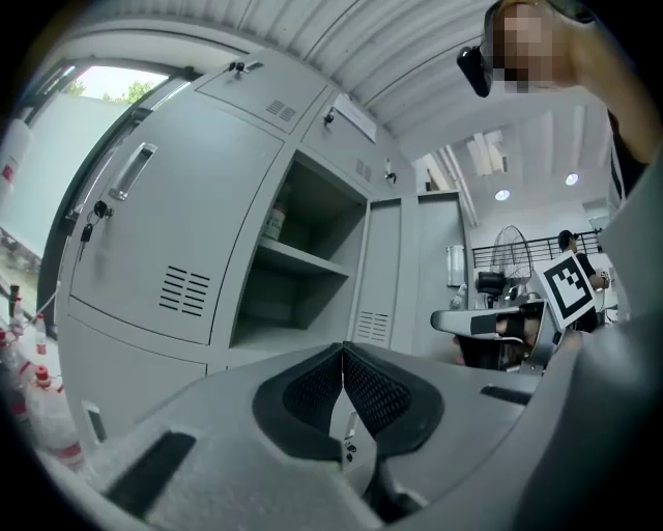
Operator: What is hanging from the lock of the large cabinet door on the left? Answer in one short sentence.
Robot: Keys are hanging from the lock of the cabinet door.
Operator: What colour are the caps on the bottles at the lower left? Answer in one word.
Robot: Red
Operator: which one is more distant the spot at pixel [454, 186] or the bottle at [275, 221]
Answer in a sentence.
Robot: Comparing the bottle at [275, 221] and the spot at pixel [454, 186], the more distant object is the spot at pixel [454, 186].
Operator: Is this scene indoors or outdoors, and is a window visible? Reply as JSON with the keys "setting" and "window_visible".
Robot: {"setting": "indoors", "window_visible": true}
